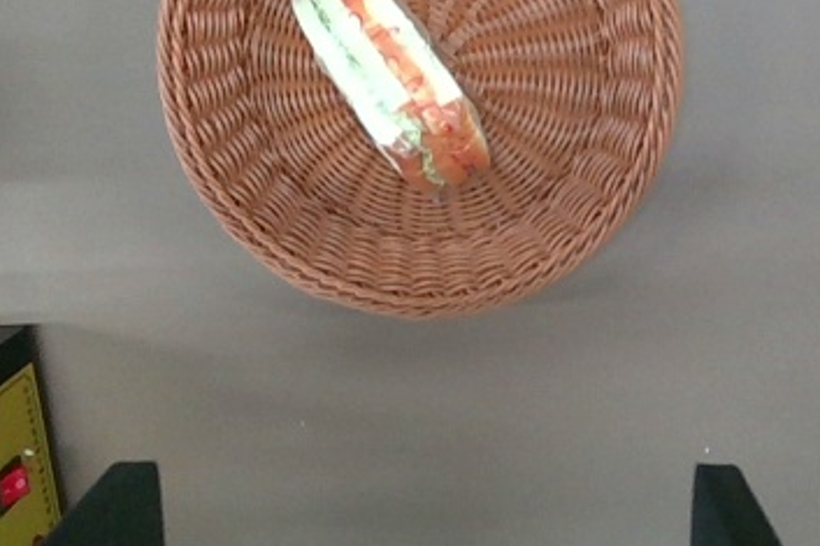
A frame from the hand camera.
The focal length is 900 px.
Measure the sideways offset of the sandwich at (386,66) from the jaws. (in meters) left 0.044
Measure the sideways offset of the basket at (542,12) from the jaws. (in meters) right 0.039
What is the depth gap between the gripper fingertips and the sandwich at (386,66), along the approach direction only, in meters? 0.312
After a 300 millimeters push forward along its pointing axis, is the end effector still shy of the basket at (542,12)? Yes.
